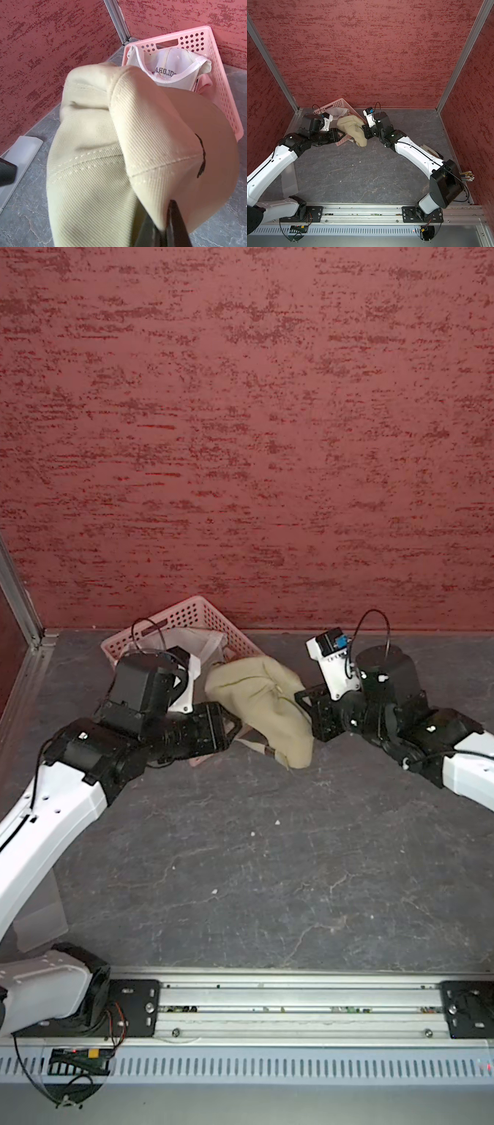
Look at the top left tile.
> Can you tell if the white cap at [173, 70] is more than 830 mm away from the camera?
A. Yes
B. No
B. No
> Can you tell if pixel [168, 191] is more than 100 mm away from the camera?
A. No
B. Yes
A. No
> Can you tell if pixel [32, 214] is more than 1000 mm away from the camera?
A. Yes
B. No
B. No
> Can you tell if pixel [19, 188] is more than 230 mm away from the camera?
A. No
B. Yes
B. Yes
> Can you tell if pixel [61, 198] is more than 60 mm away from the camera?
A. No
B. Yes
B. Yes
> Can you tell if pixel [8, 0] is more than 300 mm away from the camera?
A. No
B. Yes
B. Yes
